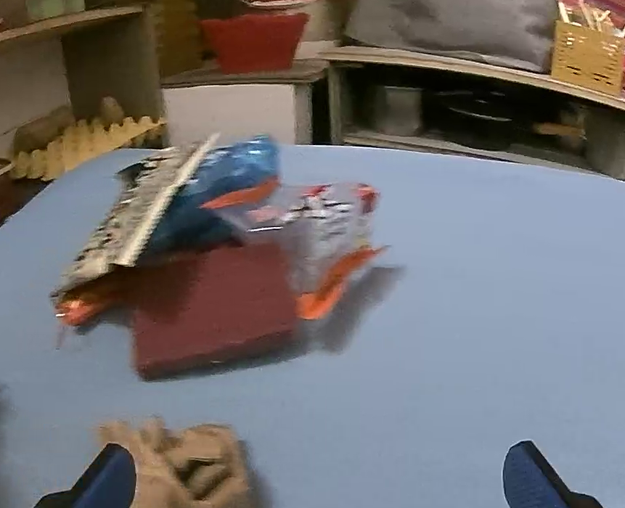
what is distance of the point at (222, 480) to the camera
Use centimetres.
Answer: Around 13.2 cm.
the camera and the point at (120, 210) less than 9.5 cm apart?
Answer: no
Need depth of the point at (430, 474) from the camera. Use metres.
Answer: It's 0.159 m away.
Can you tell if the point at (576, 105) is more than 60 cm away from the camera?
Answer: yes
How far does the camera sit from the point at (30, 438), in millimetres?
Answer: Looks like 174 mm.
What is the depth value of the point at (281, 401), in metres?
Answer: Maybe 0.195 m.
